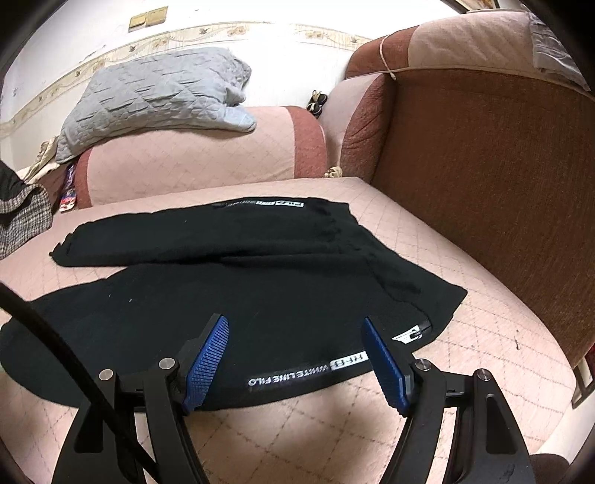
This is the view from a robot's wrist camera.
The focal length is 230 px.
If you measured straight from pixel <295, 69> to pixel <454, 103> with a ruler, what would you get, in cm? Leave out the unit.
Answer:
61.9
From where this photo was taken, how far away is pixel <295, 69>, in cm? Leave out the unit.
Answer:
66.4
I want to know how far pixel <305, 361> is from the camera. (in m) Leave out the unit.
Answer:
0.151
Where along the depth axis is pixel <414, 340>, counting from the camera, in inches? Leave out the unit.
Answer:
6.1
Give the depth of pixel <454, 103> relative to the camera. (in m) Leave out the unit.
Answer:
0.318
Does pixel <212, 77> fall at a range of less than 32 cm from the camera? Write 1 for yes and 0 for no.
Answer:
0
